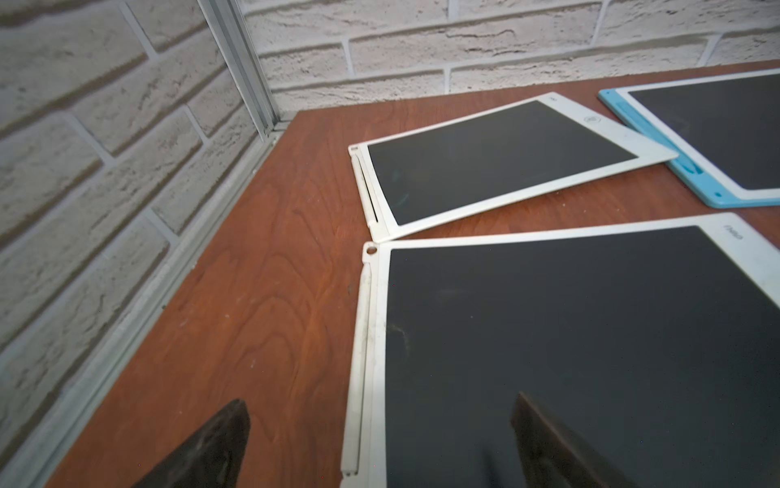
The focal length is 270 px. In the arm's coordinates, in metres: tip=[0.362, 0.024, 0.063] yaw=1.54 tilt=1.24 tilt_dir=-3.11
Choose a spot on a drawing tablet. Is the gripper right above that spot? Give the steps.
Drawing tablet: at (437, 173)
Where the gripper would land: (401, 442)
Error right in the picture ≈ 0.044 m
Error up in the picture ≈ 0.199 m
Picture right, in the arm's axes = (cos(yaw), sin(yaw)) = (cos(1.54), sin(1.54)) = (0.031, 1.000)
Picture up, in the arm's axes = (-sin(yaw), cos(yaw)) = (-1.000, 0.031)
Move = error right · picture right + error up · picture up = 0.044 · (0.031, 1.000) + 0.199 · (-1.000, 0.031) = (-0.198, 0.050) m
Target = tip + move = (0.362, 0.024) + (-0.198, 0.050) = (0.164, 0.074) m
Distance to move = √((-0.198)² + 0.050²) = 0.204 m
Lined up (within 0.02 m)? 0.204 ≥ 0.02, so no
